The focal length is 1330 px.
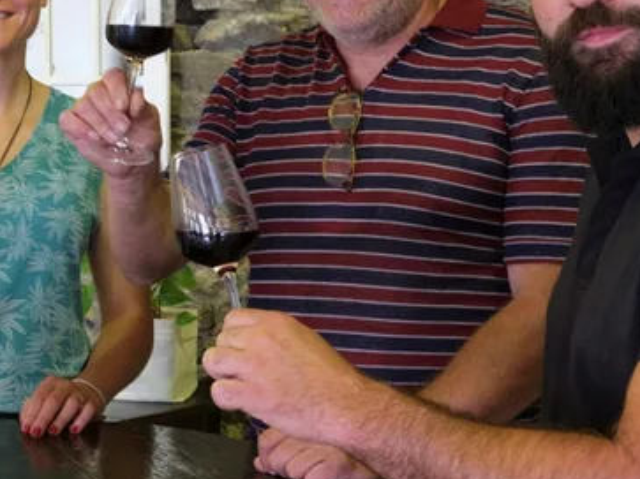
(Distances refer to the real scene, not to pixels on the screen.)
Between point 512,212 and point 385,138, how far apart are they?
241mm

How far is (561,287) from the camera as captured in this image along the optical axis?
5.59 ft

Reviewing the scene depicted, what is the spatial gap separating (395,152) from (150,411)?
1.38 meters

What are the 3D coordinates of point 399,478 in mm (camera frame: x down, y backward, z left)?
(253, -1424, -83)

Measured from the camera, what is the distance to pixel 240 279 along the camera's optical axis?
12.0 feet

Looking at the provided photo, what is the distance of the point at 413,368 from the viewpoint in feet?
7.08

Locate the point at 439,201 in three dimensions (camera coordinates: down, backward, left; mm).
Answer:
(-61, -2167, -192)

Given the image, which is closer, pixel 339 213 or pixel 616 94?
pixel 616 94

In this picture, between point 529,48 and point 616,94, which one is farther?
point 529,48

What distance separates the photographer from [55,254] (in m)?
2.30

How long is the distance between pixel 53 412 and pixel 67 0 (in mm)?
2264

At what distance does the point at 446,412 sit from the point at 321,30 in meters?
1.11

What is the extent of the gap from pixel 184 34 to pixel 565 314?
2.36m

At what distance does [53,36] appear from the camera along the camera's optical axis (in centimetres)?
409

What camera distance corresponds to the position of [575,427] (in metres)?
1.55

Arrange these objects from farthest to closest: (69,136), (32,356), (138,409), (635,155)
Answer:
(138,409)
(32,356)
(69,136)
(635,155)

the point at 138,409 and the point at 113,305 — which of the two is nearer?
the point at 113,305

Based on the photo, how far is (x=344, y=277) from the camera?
2.20 m

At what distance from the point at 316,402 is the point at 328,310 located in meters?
0.76

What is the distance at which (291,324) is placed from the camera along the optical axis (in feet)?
4.93

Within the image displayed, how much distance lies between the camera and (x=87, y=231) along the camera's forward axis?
7.70 ft

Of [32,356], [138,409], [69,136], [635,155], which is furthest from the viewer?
[138,409]

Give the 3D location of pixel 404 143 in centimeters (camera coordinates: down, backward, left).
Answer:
(-16, -220, -14)
